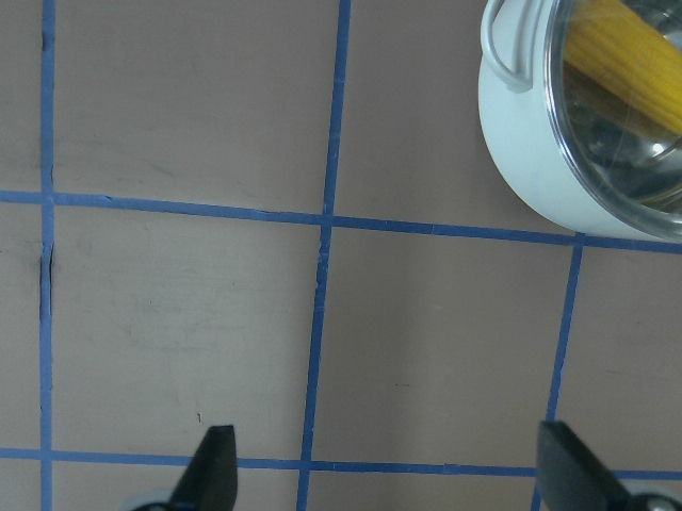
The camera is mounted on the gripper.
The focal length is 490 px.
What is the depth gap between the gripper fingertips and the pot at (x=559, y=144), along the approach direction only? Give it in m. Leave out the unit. 0.167
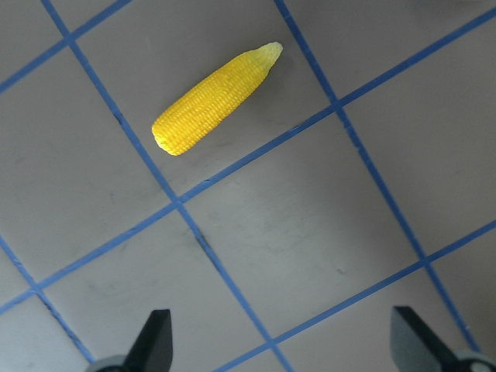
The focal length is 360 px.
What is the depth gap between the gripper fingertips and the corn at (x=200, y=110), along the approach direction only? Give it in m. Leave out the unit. 0.260
